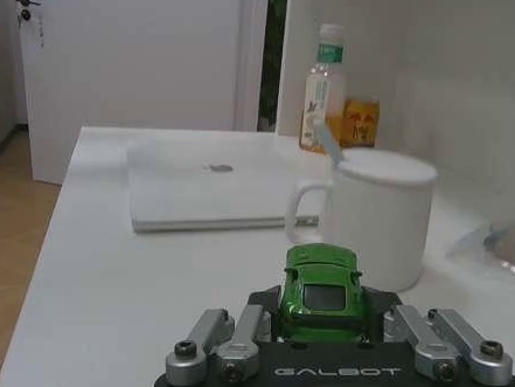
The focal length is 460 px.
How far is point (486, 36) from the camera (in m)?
0.68
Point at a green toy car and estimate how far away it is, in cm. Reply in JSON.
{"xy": [324, 313], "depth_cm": 17.8}
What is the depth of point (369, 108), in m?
0.77
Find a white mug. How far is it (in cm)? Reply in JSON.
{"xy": [378, 191], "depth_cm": 33.5}
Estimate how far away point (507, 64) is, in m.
0.64
